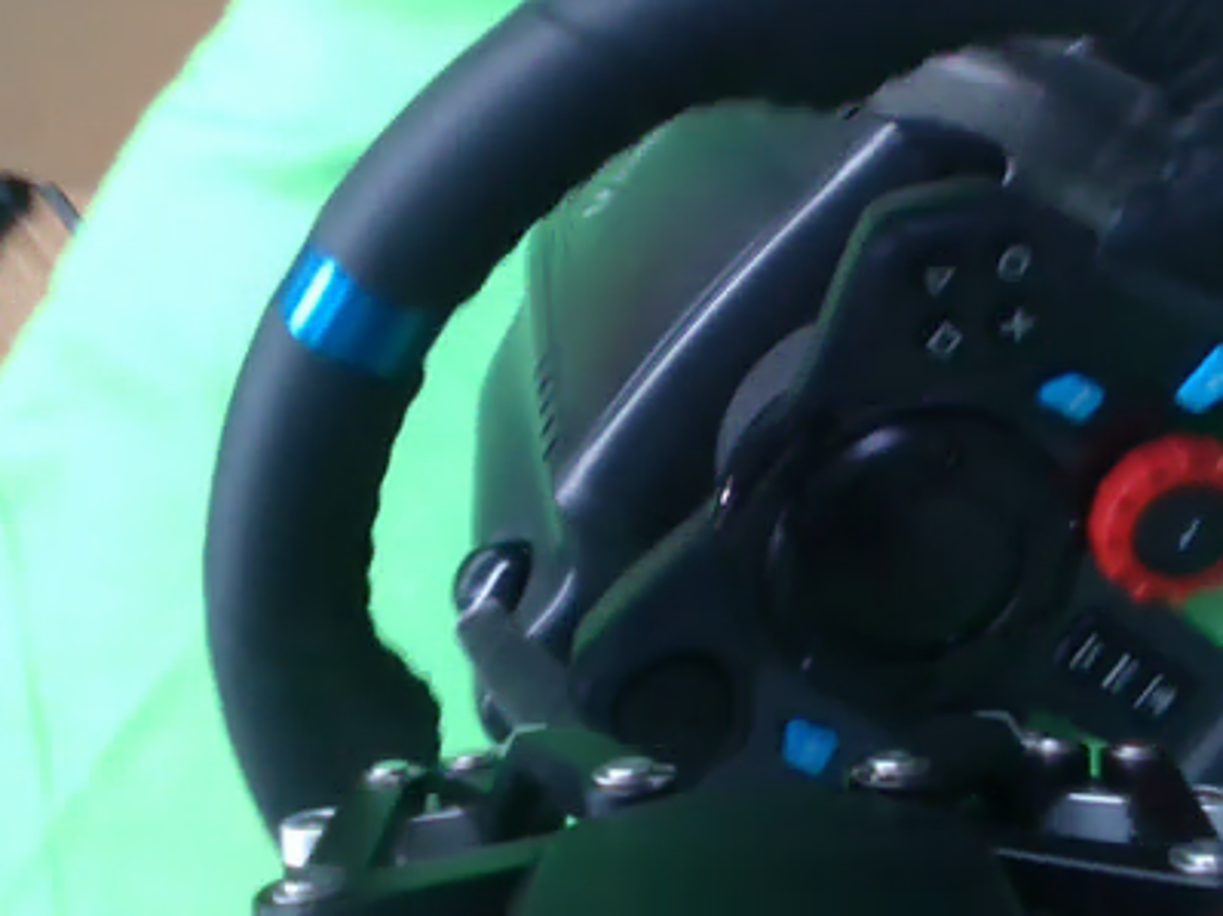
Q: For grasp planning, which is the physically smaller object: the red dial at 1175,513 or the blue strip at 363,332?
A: blue strip
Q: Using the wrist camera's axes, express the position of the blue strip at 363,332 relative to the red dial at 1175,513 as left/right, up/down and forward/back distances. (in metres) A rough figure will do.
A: 0.15 left, 0.04 up and 0.06 back
